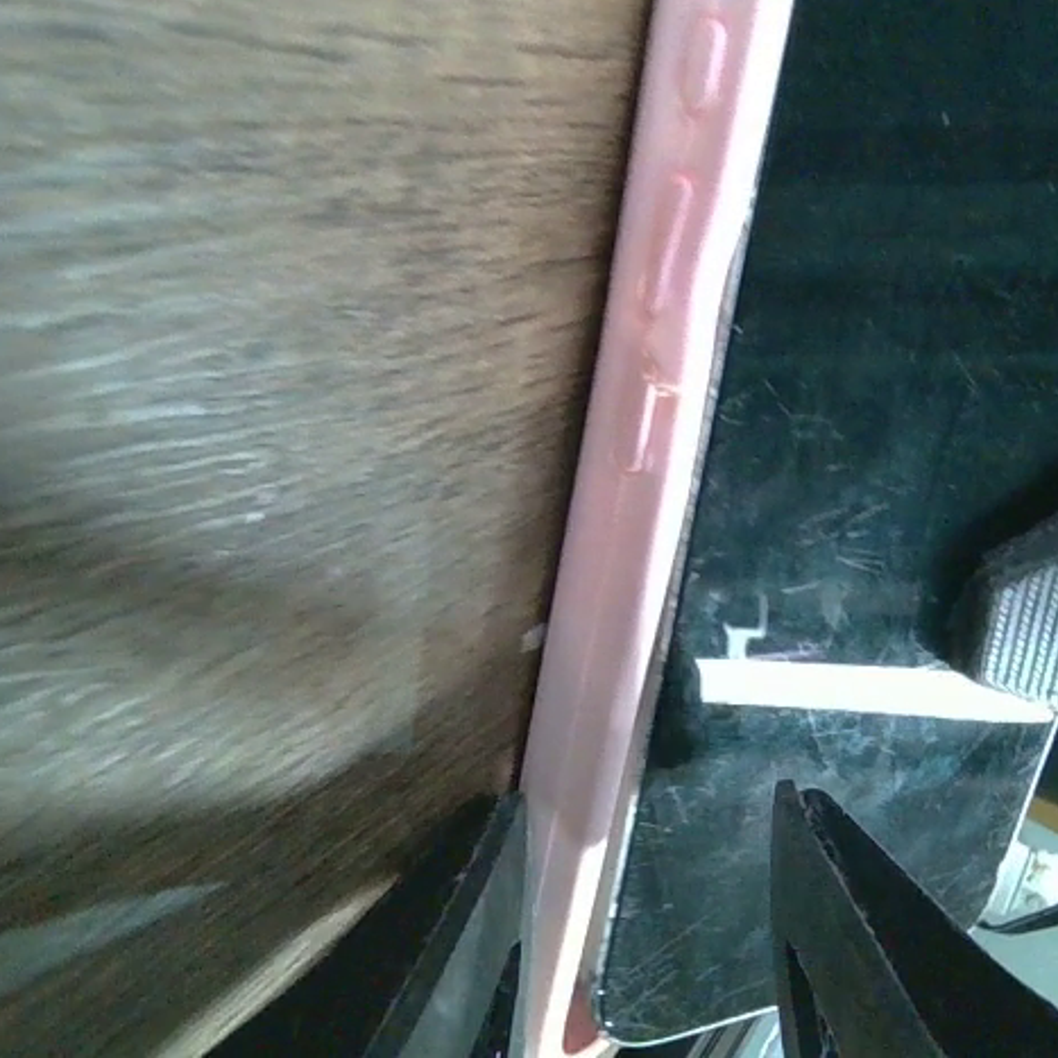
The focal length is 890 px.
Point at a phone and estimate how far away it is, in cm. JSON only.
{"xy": [719, 21], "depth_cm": 7.0}
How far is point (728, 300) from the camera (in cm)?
7.8
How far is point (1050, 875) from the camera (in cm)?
132.2
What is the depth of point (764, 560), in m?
0.092
